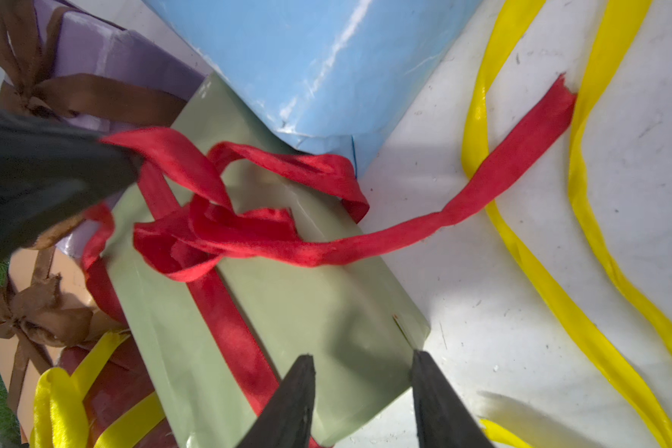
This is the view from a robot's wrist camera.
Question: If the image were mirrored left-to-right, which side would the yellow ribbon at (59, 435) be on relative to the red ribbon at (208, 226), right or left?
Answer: Right

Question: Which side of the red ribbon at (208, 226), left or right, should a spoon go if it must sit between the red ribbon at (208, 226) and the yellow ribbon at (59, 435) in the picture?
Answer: Left

